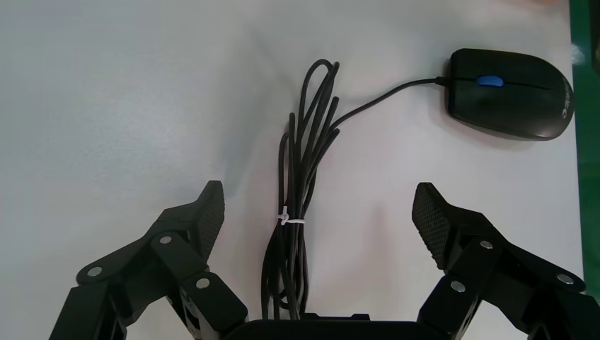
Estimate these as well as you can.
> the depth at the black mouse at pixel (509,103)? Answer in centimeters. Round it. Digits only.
21
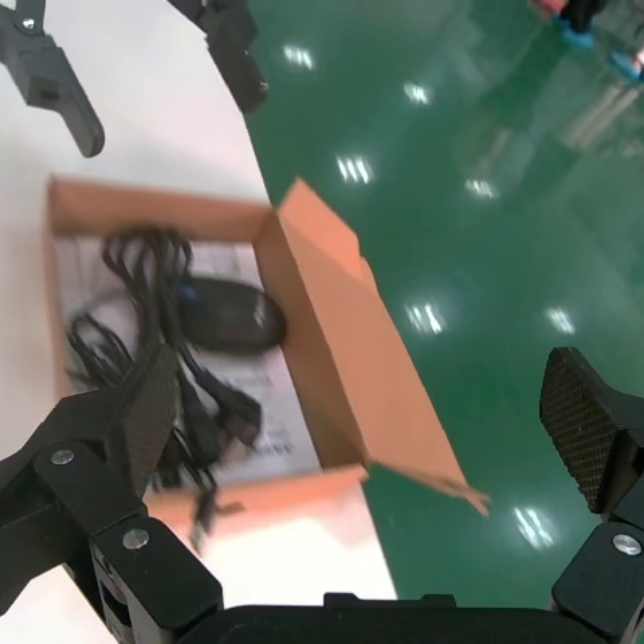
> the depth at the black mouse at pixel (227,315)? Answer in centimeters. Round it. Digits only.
42
